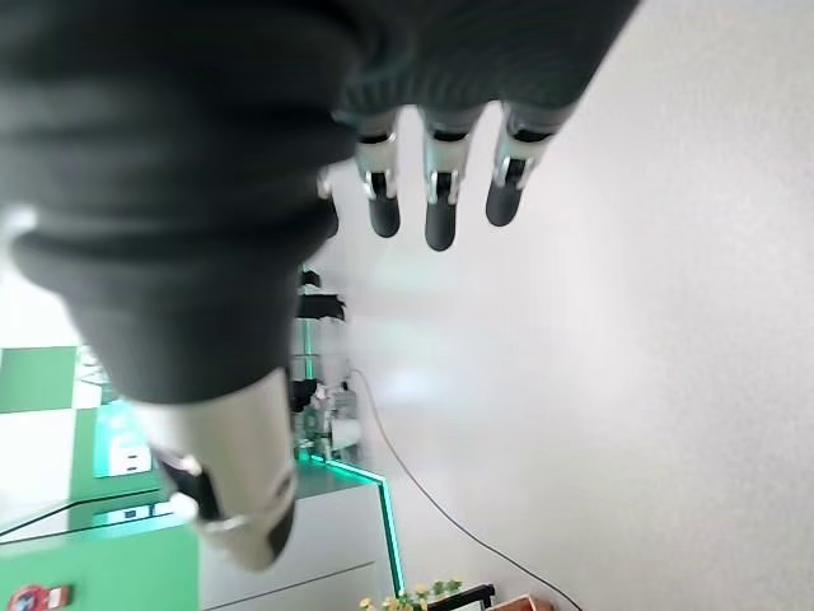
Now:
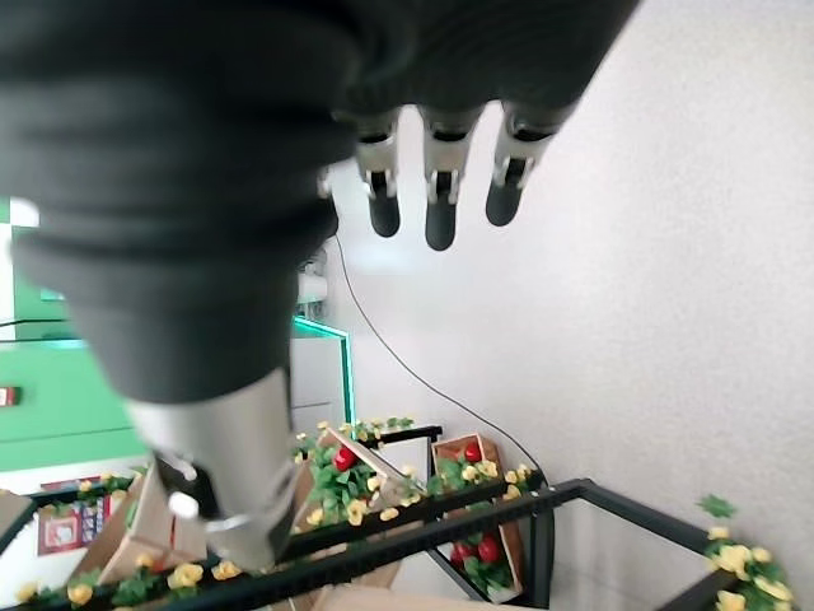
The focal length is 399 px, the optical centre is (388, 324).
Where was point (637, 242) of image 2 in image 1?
[624, 383]
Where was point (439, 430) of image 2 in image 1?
[491, 590]
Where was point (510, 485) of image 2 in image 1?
out of view
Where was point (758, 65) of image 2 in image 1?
[675, 231]
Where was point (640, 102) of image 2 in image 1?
[588, 264]
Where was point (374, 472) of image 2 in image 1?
out of view
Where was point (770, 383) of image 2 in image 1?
[788, 520]
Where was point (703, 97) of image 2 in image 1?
[638, 259]
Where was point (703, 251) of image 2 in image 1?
[683, 390]
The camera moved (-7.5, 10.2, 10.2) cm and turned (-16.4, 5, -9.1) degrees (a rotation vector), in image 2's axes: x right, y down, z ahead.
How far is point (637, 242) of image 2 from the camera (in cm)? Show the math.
In image 1: (624, 383)
Lens distortion: small
With the camera's turn undone = (624, 383) rotated by (16.4, -5, 9.1) degrees = (574, 300)
Parallax in x = 574 - 637 = -63 px
Pixels from centre = 574 - 388 = 186 px
Depth = (focal length * move right - pixels from centre * move ahead) / parallax = (399 * (-7.5) - 186 * 10.2) / (-63) = (-2992.5 - 1897.2) / (-63) = -4889.7 / (-63) = 77.6 cm
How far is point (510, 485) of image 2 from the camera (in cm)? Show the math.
In image 1: out of view, so can't triangulate
Estimated depth ~ 89.0 cm
